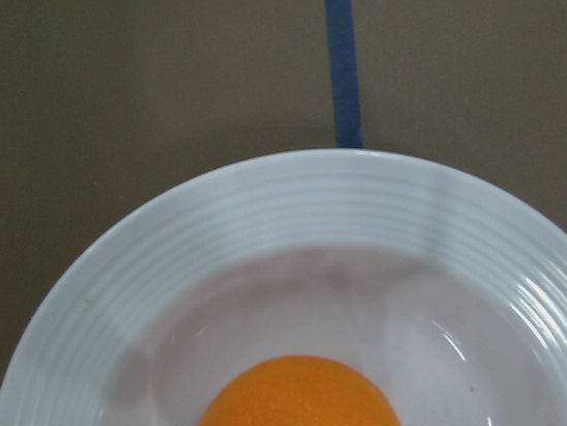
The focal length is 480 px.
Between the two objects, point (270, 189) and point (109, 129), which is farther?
point (109, 129)

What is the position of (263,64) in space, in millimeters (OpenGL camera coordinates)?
(-7, 56, -183)

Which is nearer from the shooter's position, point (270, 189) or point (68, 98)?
point (270, 189)

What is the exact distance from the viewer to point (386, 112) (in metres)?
0.184

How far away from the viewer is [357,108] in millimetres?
184

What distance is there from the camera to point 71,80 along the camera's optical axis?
0.602 feet

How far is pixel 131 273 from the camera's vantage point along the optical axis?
15.0 cm

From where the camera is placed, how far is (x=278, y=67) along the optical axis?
7.21 inches

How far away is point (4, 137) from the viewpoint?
18.5 centimetres

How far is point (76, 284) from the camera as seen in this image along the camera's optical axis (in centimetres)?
14.6

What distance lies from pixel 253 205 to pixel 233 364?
6.0cm

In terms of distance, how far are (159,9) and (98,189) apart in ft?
0.234

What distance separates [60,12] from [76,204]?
7.2 centimetres

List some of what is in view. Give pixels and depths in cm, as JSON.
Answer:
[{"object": "orange", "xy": [300, 410], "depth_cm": 14.6}]

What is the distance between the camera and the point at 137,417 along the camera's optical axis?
0.162 m

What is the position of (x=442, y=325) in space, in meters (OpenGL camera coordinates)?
(0.056, -0.040, -0.168)

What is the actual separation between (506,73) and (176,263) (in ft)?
0.463
